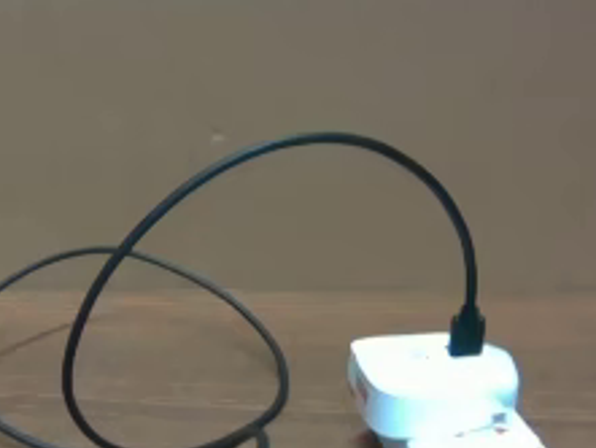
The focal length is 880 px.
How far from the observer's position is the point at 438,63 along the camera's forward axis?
0.599 metres

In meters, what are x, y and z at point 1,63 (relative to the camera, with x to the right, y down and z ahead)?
(-0.194, -0.108, 0.564)

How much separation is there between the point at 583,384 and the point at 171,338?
0.236 metres

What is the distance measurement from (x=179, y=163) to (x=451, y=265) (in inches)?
7.87

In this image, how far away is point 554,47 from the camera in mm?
604

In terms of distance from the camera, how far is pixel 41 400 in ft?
1.546

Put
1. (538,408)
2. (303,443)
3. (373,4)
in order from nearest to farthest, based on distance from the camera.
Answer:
(303,443) → (538,408) → (373,4)

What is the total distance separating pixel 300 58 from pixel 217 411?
0.783 ft

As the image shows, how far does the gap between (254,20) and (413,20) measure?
0.316 ft

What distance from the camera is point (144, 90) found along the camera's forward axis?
22.90 inches

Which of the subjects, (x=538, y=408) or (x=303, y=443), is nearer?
(x=303, y=443)

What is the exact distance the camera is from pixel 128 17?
22.28 inches

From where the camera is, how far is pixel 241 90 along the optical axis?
0.589 metres

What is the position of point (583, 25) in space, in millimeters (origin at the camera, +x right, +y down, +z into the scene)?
(164, -117, 602)

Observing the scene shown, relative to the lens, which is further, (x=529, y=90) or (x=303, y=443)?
(x=529, y=90)

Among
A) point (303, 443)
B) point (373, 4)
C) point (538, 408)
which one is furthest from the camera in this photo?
point (373, 4)

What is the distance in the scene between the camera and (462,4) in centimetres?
58.9

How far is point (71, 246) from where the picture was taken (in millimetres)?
610

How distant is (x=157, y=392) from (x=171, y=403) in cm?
1.3

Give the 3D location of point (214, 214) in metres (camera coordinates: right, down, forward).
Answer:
(-0.059, -0.006, 0.615)

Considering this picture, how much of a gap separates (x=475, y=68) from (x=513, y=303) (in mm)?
157

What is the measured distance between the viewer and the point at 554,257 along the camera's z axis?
0.650 m
